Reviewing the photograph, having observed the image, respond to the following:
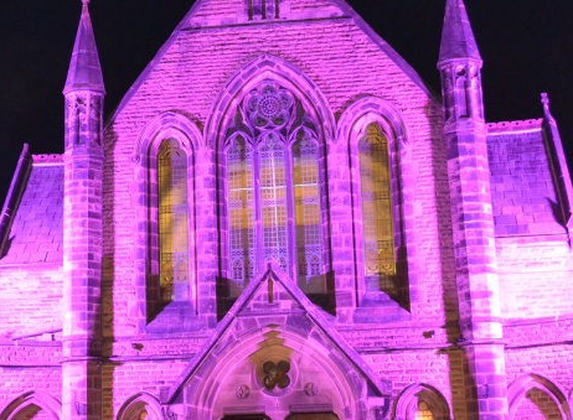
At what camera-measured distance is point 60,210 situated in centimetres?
3483

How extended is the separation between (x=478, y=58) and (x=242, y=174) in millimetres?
6675

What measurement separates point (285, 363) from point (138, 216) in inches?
214

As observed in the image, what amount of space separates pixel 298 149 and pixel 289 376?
19.7 ft

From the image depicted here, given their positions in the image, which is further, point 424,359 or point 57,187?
point 57,187

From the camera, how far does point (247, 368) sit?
28.5 m

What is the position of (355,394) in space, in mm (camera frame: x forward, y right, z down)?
(27168, 1572, 4222)

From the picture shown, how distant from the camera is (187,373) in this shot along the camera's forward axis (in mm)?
27601

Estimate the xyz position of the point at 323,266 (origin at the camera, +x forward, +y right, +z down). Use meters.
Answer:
(29.89, 0.92, 1.44)

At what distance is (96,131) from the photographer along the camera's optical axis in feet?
99.7

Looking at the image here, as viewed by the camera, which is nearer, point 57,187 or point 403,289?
point 403,289

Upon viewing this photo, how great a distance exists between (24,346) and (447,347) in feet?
34.2

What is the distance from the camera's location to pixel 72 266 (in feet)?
96.8

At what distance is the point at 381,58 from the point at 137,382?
10313 millimetres

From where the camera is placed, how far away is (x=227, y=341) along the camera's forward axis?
27.7 m

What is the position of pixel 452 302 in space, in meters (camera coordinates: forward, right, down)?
(28.91, 4.03, 2.26)

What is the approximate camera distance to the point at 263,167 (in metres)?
30.7

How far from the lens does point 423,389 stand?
28657 mm

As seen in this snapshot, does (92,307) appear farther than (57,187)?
No

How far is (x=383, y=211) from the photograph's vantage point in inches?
1188

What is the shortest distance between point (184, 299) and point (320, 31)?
25.7 feet
